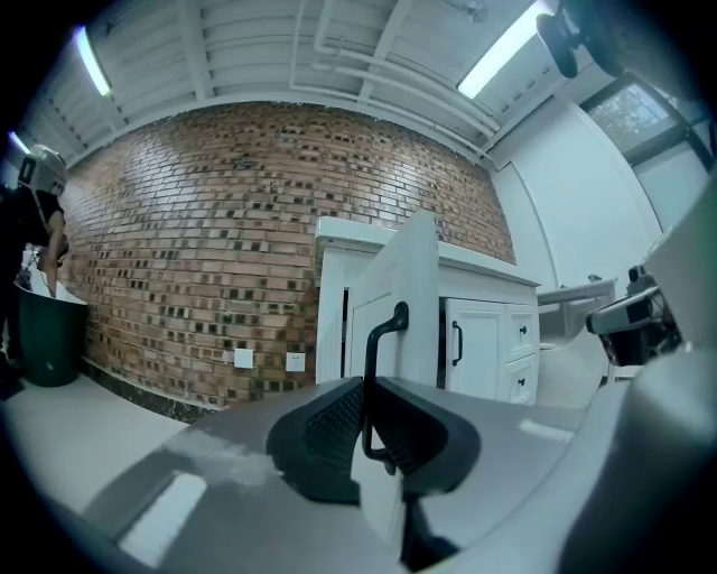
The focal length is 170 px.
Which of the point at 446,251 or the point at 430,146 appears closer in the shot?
the point at 446,251

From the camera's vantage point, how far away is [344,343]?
13.63 inches

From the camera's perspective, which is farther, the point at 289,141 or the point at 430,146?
the point at 430,146

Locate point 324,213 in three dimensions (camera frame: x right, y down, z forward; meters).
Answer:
(-0.209, -0.422, 0.873)

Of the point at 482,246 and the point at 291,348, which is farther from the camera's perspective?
the point at 482,246

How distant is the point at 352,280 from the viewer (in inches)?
14.72

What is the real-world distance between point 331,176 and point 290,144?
42.3 centimetres

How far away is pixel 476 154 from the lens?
1.514 m

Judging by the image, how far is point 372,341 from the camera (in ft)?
0.346

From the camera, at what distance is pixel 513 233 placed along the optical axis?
1.343m

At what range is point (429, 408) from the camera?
0.206 ft

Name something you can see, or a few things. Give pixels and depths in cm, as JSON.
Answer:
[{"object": "black door handle", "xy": [371, 355], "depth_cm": 10.5}]

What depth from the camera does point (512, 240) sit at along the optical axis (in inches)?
53.49

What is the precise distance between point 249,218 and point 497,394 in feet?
4.420

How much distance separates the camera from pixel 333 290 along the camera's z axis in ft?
1.173

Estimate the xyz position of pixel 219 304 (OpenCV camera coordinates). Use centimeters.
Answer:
(-67.2, 6.8, 65.3)

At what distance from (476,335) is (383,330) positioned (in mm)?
492

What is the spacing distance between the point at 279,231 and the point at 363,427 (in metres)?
0.904
